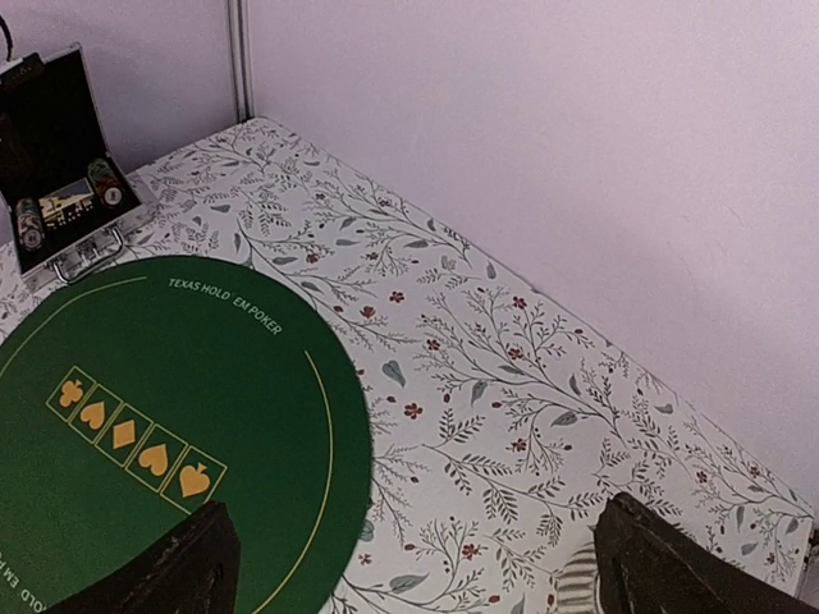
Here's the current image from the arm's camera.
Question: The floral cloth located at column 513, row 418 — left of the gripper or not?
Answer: no

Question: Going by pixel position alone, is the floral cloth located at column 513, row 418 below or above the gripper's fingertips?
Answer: In the photo, the floral cloth located at column 513, row 418 is above the gripper's fingertips.

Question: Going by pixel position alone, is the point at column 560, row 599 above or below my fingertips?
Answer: The point at column 560, row 599 appears below the fingertips in the photo.

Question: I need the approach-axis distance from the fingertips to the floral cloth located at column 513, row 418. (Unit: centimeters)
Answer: The remaining forward travel before the fingers are even with the floral cloth located at column 513, row 418 is 26.1 centimeters.

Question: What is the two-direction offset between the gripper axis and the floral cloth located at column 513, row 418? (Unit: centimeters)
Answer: Aligning the claw with the floral cloth located at column 513, row 418 in gripper coordinates takes 10.0 centimeters to the right and 18.9 centimeters down.

